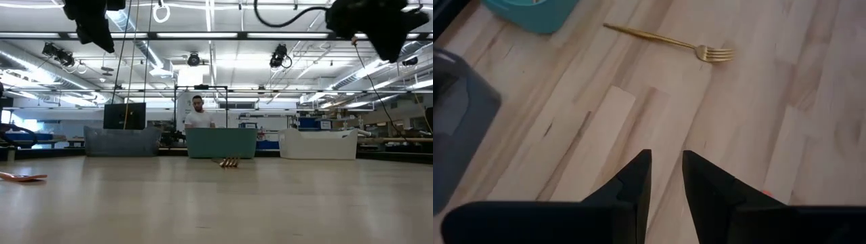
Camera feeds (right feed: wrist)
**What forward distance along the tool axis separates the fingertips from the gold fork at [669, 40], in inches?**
11 in

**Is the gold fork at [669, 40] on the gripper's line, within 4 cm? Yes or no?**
no

